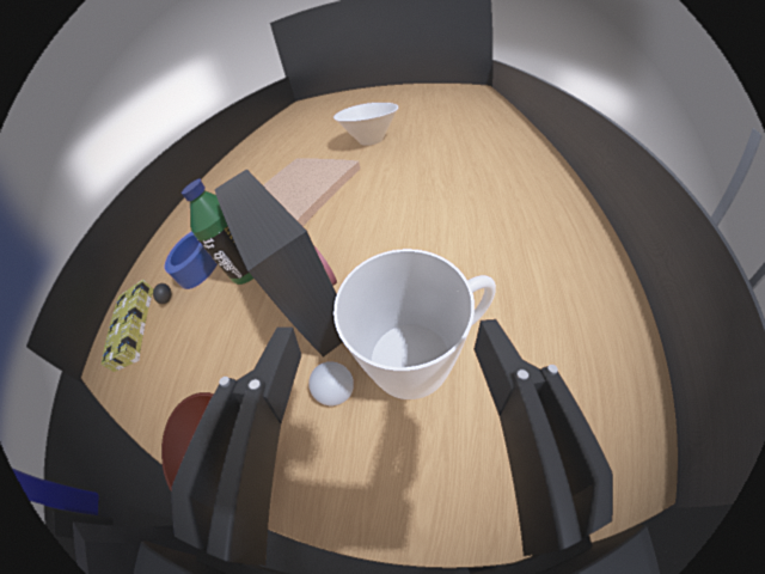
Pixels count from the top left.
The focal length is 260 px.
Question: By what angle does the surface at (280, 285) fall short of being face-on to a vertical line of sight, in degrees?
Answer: About 90 deg.

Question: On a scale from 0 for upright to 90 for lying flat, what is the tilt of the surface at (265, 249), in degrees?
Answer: About 89 deg.

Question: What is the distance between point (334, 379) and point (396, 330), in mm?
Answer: About 89 mm.

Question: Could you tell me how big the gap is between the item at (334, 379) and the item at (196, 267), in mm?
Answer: About 292 mm.

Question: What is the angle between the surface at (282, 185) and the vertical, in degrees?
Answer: About 90 deg.

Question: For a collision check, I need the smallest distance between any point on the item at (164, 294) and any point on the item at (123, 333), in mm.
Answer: About 49 mm.

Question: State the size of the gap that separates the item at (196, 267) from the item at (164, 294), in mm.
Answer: About 16 mm.

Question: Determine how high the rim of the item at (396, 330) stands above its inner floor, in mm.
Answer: About 110 mm.

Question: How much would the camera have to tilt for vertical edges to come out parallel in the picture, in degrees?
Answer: About 54 deg.

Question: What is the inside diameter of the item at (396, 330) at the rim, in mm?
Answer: About 87 mm.

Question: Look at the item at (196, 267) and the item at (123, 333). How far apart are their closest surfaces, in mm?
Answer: About 89 mm.

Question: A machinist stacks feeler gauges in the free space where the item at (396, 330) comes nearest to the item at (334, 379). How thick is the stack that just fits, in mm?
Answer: About 17 mm.

